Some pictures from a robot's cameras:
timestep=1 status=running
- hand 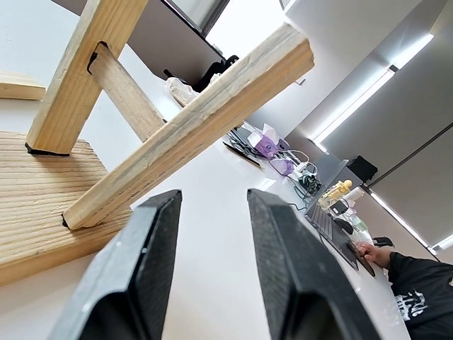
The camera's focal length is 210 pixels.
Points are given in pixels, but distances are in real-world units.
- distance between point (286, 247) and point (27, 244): 172 mm.
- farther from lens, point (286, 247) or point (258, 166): Point (258, 166).
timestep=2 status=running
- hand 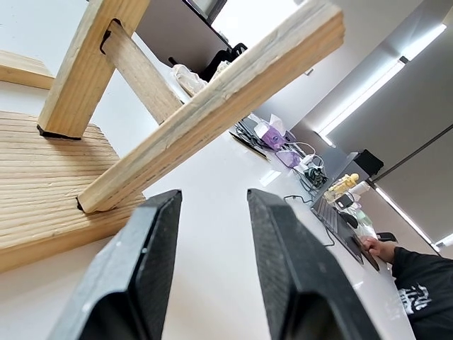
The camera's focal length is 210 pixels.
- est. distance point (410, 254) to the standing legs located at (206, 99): 1134 mm.
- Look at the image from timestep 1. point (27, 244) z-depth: 144 mm.
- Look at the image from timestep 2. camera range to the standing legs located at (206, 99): 126 mm.
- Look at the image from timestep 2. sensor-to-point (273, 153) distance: 947 mm.
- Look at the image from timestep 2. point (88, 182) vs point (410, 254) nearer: Point (88, 182).
